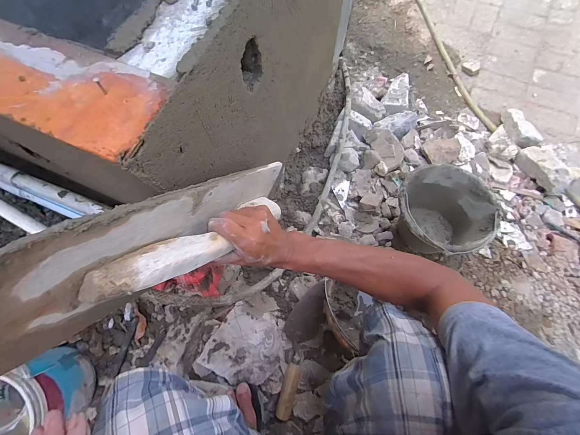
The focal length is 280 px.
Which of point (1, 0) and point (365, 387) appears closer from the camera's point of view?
point (365, 387)

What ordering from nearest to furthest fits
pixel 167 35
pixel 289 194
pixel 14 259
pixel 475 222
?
pixel 14 259
pixel 167 35
pixel 475 222
pixel 289 194

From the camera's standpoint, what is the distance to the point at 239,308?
73.8 centimetres

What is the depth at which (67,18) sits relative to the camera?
603 millimetres

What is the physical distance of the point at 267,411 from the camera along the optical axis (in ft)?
2.206

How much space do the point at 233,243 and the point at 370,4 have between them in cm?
152.3

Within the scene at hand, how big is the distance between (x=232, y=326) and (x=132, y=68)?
61.3cm

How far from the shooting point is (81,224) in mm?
198

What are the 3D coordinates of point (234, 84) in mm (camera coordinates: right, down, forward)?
(-76, -180, 365)

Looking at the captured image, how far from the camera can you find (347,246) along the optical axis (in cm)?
44.0

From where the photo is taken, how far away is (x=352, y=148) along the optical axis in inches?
37.58

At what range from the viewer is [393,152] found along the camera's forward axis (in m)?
0.949

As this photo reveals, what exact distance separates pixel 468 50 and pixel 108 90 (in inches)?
59.26

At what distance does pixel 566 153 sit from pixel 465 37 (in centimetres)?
66.0

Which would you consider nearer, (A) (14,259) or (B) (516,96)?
(A) (14,259)

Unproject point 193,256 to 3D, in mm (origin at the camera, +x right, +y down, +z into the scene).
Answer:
(-108, 43, 308)

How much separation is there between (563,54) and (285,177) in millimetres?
1323

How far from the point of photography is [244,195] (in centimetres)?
47.5

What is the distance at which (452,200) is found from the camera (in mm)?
830

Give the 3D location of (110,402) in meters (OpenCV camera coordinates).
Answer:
(-0.199, 0.204, 0.309)

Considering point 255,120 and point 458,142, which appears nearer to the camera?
point 255,120

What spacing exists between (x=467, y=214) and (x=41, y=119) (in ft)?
3.001

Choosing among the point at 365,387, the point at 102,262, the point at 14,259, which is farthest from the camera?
the point at 365,387
